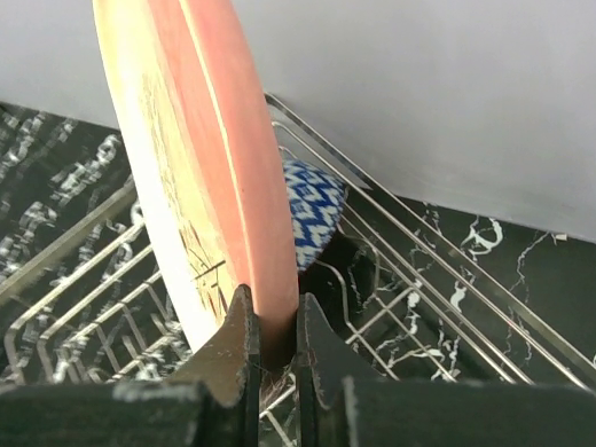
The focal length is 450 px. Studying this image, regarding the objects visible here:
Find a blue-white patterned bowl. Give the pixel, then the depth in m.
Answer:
[311, 210], 0.317 m

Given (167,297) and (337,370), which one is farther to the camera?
(167,297)

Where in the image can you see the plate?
[208, 158]

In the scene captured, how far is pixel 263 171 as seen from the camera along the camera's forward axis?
107mm

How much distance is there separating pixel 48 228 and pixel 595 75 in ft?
1.783

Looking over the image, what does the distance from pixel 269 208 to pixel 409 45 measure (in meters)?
0.202

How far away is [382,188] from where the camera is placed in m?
0.425

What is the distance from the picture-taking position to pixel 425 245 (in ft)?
1.283

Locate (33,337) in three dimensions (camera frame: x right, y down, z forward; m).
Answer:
(-0.278, 0.120, 0.457)

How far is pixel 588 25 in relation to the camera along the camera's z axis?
0.704 feet

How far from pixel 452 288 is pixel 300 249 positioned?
0.141m

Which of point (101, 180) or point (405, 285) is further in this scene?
point (101, 180)

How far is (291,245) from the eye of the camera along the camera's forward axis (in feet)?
0.374

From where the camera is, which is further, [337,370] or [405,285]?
[405,285]

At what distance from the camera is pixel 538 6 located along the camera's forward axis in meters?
0.216

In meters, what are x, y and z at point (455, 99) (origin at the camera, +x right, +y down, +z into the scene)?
(0.100, -0.079, 0.290)

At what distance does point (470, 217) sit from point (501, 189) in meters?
0.048

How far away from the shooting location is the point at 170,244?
26.4cm

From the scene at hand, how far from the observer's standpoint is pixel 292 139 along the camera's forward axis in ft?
1.380
